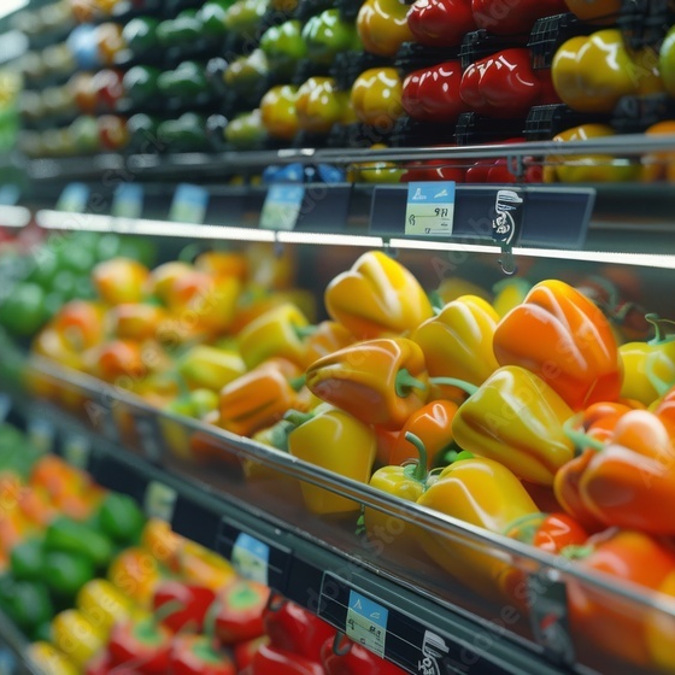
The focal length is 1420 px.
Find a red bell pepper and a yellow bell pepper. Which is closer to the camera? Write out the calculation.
Red bell pepper: pixel (506, 84), depth: about 108.6 cm
Yellow bell pepper: pixel (479, 509), depth: about 97.3 cm
Comparison: 97.3 < 108.6
Closer to the camera: yellow bell pepper
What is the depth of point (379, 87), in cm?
124.1
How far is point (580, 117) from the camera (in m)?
1.066
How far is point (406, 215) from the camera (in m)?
1.097
